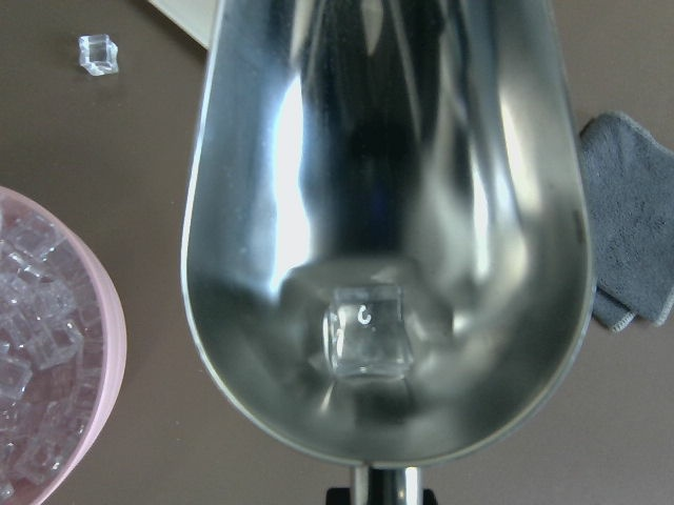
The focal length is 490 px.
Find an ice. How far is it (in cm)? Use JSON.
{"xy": [97, 49], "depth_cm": 37.9}
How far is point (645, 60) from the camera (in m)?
0.387
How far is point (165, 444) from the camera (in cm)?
34.1
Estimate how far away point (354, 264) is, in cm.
15.0
